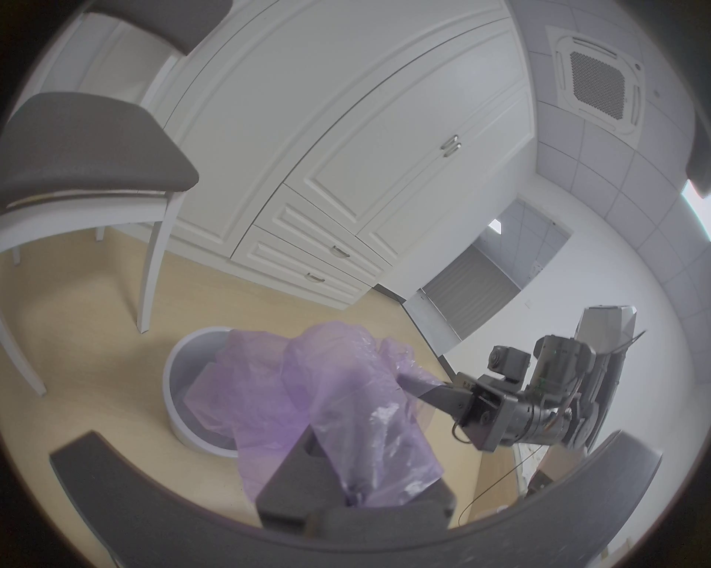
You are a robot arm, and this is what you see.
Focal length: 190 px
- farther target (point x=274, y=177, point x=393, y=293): Point x=393, y=293.
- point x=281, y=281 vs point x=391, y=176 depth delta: 17.8 centimeters.
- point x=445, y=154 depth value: 69.8 centimeters.
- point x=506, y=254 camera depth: 458.8 centimeters.
